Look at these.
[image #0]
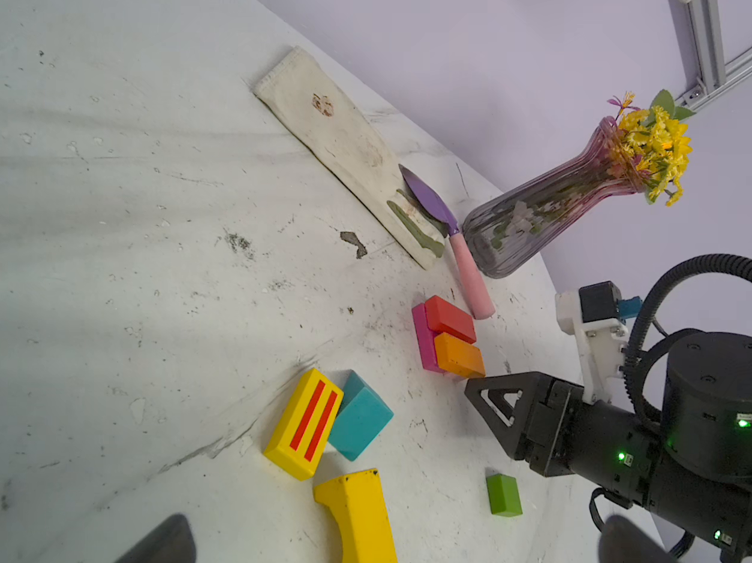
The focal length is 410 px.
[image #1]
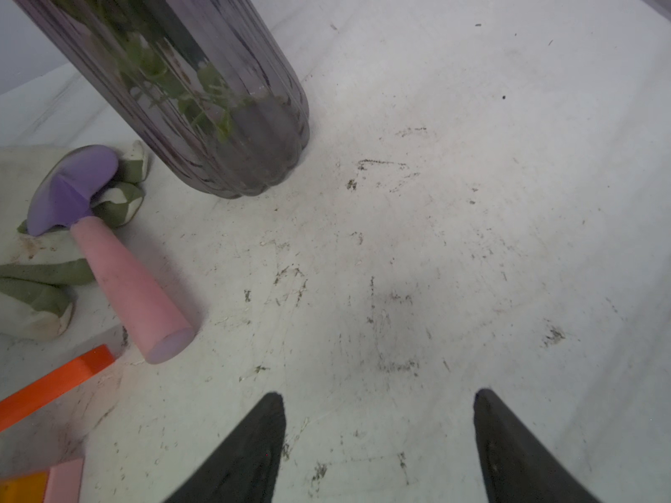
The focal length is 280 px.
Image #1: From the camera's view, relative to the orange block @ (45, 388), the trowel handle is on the right.
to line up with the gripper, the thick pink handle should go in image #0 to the left.
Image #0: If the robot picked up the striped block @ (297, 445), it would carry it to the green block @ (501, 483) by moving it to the right in the frame.
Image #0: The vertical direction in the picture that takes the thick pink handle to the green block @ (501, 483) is down.
